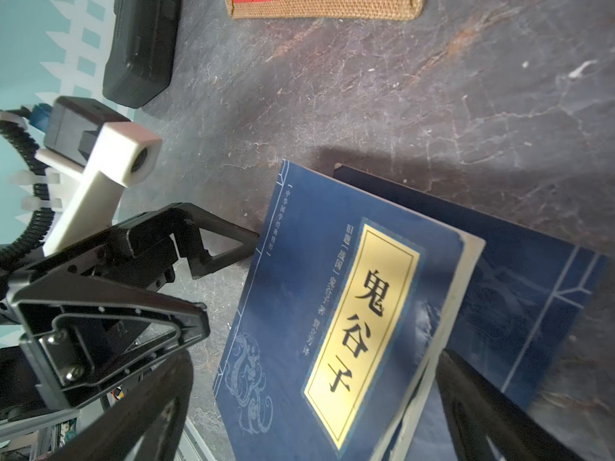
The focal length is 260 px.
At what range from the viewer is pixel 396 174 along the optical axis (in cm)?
15.3

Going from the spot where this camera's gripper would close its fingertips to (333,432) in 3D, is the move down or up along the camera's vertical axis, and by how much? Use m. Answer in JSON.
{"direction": "down", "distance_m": 0.040}

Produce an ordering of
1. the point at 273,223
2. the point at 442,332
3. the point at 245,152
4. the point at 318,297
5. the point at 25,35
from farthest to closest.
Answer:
the point at 25,35 → the point at 245,152 → the point at 273,223 → the point at 318,297 → the point at 442,332

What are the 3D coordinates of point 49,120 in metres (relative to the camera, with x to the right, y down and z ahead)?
(-0.147, -0.058, 0.150)

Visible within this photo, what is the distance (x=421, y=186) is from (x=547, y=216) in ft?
0.182

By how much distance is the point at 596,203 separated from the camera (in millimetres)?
97

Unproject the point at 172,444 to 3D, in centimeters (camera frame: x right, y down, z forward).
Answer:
(-4.5, 6.6, 8.9)

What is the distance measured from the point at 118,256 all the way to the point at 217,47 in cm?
28.2

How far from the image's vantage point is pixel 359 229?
0.399 feet

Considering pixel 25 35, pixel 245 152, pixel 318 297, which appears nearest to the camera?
pixel 318 297

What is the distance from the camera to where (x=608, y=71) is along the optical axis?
0.317ft

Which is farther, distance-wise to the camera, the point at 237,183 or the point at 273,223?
the point at 237,183

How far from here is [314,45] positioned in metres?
0.212

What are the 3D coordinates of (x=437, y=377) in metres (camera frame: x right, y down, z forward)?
(0.048, 0.051, 0.096)

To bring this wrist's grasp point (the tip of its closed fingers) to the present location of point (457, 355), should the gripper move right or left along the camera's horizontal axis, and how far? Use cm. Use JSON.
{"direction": "right", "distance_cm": 4.6}

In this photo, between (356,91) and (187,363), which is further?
(356,91)

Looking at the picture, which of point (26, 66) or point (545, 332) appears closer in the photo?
point (545, 332)

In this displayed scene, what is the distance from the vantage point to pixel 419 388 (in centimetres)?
9.9

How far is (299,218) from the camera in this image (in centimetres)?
15.4

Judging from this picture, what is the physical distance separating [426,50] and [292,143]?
11.4 centimetres

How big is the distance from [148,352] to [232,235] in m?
0.096

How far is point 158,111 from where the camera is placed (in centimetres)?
47.6

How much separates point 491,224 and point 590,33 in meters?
0.083

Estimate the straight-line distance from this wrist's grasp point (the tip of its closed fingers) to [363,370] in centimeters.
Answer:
2.9

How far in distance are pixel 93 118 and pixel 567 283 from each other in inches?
9.35

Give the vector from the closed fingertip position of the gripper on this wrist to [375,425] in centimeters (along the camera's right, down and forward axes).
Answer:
(2.4, 2.7, 1.1)

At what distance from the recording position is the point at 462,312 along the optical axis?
0.115 meters
